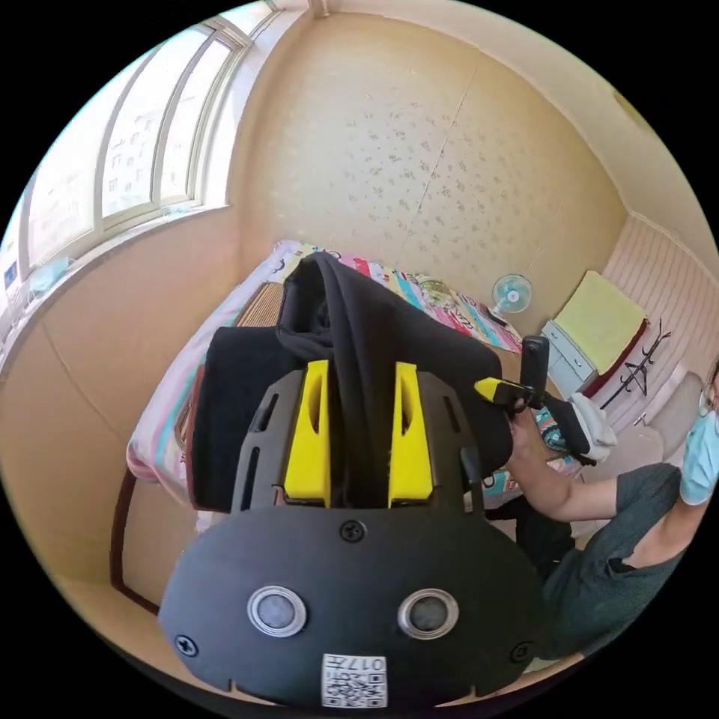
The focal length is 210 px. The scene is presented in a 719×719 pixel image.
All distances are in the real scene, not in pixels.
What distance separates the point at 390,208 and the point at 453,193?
658mm

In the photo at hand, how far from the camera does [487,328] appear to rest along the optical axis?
184.7 centimetres

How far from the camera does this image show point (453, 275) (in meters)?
2.146

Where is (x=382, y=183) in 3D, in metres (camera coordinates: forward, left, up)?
(1.445, -0.172, 1.646)

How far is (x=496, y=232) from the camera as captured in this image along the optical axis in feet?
5.783

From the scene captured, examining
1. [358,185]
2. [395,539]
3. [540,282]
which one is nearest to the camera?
[395,539]

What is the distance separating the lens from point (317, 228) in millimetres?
1700

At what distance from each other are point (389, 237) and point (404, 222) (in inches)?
8.50

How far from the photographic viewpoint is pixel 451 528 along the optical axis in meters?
0.046

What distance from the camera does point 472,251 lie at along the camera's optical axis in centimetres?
193.6

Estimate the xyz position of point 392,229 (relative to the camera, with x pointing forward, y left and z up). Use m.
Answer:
(1.766, -0.279, 1.332)

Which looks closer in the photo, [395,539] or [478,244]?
[395,539]

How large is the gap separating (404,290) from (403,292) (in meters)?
0.064

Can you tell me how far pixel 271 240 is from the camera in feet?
5.634

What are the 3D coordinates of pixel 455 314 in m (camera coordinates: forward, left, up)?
(1.766, -0.838, 0.481)

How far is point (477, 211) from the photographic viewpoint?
161.5 cm

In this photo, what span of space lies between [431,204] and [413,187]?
9.58 inches

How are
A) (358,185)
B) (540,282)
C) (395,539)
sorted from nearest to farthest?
(395,539), (358,185), (540,282)

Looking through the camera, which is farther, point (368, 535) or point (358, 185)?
point (358, 185)

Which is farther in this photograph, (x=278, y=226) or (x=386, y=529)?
(x=278, y=226)

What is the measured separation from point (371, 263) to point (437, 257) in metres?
0.723

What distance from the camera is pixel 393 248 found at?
1904 millimetres

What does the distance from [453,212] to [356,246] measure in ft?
3.453
